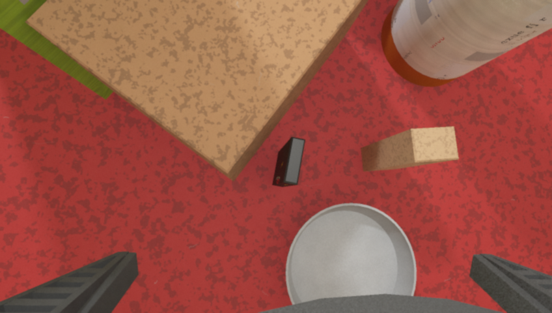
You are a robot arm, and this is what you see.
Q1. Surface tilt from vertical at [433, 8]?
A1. 0°

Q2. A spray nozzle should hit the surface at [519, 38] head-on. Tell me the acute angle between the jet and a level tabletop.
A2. 0°

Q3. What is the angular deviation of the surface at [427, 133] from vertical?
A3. 90°

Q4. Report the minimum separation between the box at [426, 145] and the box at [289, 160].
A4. 0.05 meters

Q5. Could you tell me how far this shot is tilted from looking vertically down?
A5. 9°

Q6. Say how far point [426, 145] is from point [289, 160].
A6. 0.07 meters

